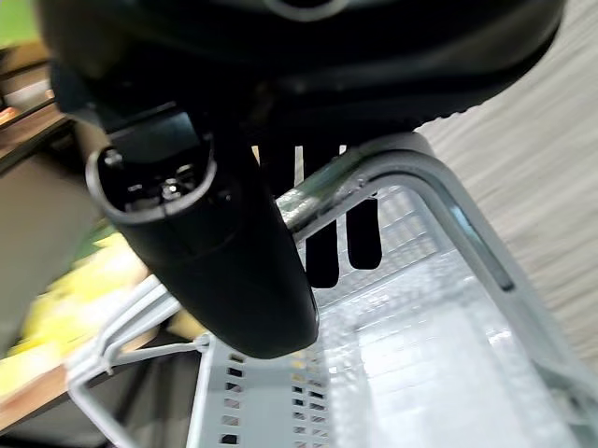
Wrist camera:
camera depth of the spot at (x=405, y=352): 0.341 meters
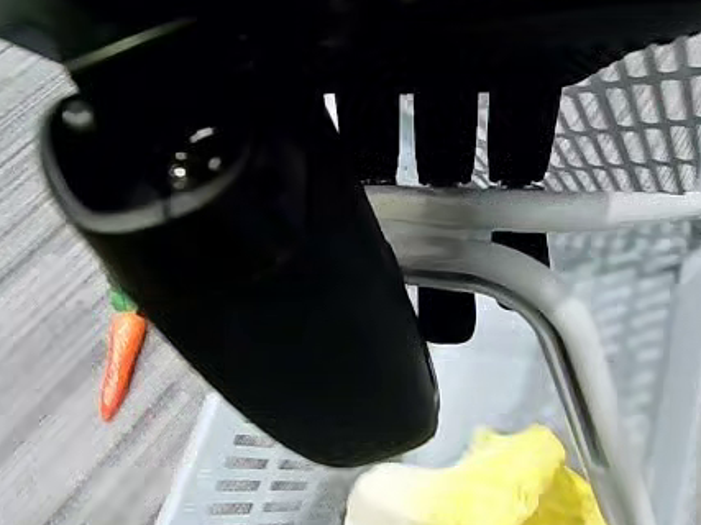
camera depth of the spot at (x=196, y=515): 0.312 meters
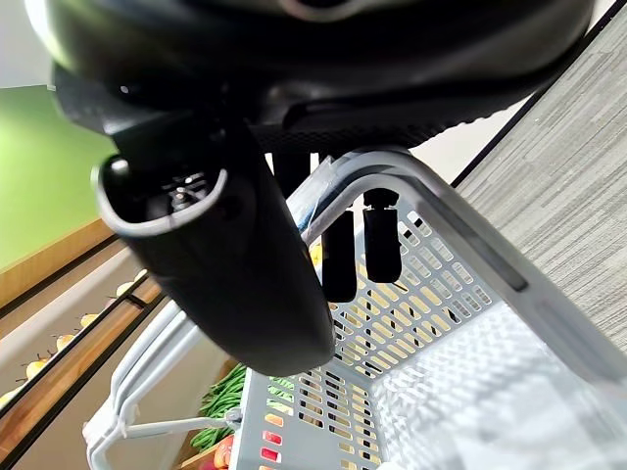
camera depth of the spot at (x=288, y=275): 0.067 meters
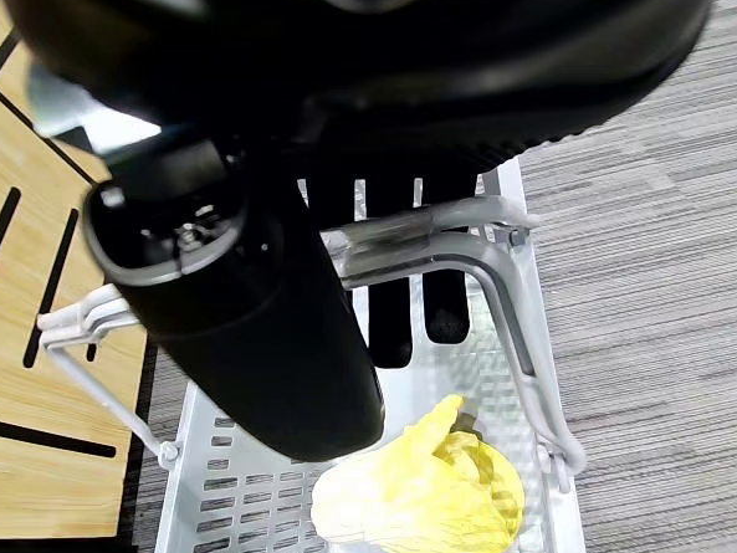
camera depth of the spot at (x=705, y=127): 0.839 meters
